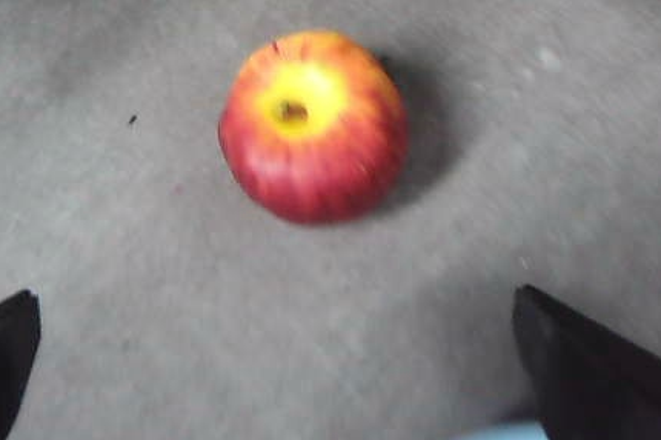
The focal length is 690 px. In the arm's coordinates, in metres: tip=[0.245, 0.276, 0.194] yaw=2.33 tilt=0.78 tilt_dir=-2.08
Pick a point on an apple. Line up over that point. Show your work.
Apple: at (314, 122)
Where the gripper would land: (391, 367)
Offset right in the image ~ -0.016 m
Offset up in the image ~ 0.079 m
Image right, in the arm's axes = (cos(yaw), sin(yaw)) = (cos(2.33), sin(2.33)) = (-0.688, 0.725)
Image up, in the arm's axes = (-sin(yaw), cos(yaw)) = (-0.725, -0.688)
Move = offset right * image right + offset up * image up = -0.016 * (-0.688, 0.725) + 0.079 * (-0.725, -0.688) = (-0.046, -0.066) m
Target = tip + move = (0.245, 0.276) + (-0.046, -0.066) = (0.199, 0.210) m
Length of the move = sqrt((-0.046)**2 + (-0.066)**2) = 0.080 m
Lined up before the move (within 0.02 m)? 0.080 >= 0.02, so no
